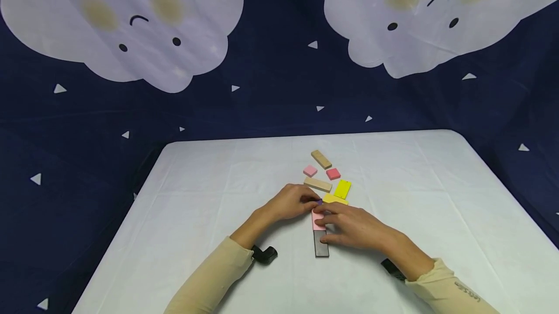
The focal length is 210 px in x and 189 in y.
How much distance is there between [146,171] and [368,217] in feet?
2.191

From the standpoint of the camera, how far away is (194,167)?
668 millimetres

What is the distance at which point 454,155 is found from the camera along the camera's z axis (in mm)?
603

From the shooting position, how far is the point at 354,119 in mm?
672

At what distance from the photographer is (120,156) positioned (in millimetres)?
630

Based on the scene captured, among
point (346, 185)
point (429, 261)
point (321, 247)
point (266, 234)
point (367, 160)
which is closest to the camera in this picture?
point (429, 261)

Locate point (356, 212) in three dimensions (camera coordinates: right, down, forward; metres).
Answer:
(0.166, 0.128, 0.434)

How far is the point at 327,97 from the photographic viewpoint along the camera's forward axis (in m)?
0.596

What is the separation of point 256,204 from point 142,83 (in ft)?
1.628

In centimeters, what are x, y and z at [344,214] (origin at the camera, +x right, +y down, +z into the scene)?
(13.5, 13.0, 41.8)

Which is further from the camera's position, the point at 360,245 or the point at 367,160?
the point at 367,160

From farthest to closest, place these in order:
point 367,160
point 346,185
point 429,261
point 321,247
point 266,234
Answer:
point 367,160 → point 346,185 → point 266,234 → point 321,247 → point 429,261

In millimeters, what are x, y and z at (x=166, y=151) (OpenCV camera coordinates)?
(-393, -22, 724)

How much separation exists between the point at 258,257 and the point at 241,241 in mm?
64

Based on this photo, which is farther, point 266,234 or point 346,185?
point 346,185

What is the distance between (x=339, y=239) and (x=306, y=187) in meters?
0.145

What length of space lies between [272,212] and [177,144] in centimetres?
49.6

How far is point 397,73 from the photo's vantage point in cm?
51.7

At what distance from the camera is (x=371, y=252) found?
0.442 meters

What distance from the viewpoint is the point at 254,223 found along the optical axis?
434 mm

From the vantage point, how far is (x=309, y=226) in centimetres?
50.3

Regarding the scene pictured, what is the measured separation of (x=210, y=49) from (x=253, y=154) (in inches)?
13.65

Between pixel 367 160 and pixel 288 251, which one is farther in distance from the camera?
pixel 367 160
